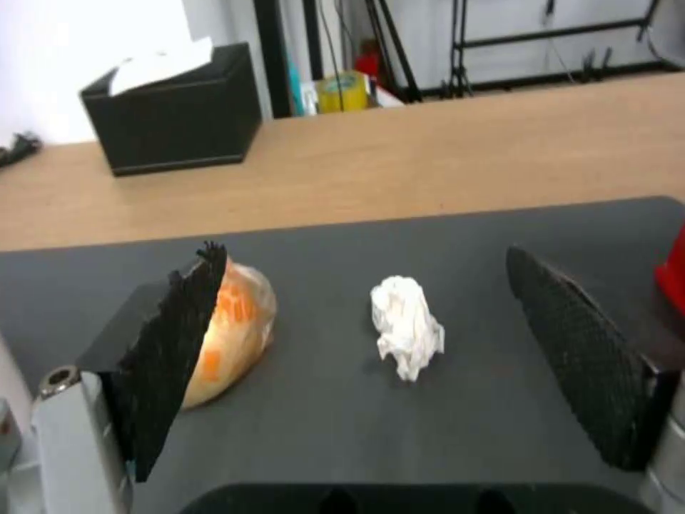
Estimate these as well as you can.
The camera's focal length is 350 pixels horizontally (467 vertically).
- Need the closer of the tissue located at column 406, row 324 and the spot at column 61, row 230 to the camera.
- The tissue located at column 406, row 324 is closer.
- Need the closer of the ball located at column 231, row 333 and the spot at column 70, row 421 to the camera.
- The spot at column 70, row 421 is closer.
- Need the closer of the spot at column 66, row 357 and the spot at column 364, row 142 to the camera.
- The spot at column 66, row 357 is closer.
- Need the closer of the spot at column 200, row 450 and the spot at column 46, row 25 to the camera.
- The spot at column 200, row 450 is closer.
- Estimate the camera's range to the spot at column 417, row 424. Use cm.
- 22.1 cm.
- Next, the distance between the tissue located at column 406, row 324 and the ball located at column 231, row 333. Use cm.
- Looks like 11.5 cm.
